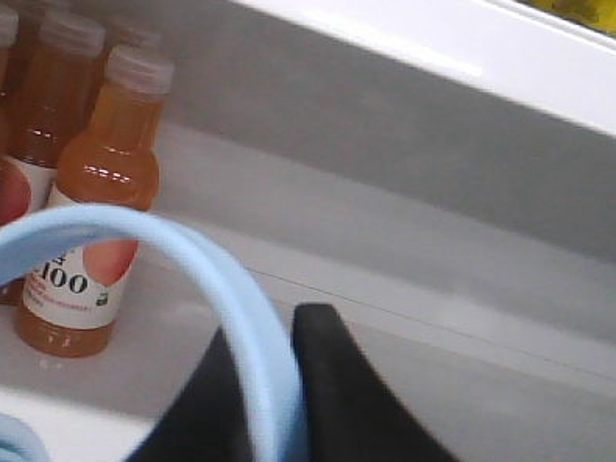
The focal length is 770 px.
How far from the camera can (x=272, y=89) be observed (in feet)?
1.998

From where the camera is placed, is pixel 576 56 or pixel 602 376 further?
pixel 602 376

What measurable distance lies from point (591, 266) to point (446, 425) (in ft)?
0.700

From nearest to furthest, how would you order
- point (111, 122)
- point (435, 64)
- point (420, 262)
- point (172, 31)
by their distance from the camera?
point (435, 64) → point (111, 122) → point (172, 31) → point (420, 262)

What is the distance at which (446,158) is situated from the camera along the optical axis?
0.653 metres

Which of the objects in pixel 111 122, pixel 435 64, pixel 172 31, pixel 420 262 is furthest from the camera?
pixel 420 262

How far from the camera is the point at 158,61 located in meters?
0.446

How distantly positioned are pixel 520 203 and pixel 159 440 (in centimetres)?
63.0

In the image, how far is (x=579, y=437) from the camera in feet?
2.229

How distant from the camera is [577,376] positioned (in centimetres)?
75.9

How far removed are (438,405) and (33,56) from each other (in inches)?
15.78

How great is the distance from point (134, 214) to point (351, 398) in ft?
0.180

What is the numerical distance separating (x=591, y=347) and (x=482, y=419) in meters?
0.172

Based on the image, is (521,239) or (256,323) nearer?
(256,323)

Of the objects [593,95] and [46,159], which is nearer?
[593,95]

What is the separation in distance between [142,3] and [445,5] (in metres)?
0.379

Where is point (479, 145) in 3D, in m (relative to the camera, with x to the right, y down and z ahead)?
(0.144, -0.072, 0.651)

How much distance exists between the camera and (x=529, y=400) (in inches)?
27.57

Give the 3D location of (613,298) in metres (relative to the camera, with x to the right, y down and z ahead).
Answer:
(0.279, 0.061, 0.731)

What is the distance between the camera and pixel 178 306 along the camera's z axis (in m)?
0.595

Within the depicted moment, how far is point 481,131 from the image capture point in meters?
0.645

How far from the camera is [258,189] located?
25.37 inches

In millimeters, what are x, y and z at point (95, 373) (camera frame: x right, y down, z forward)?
(-134, 90, 495)
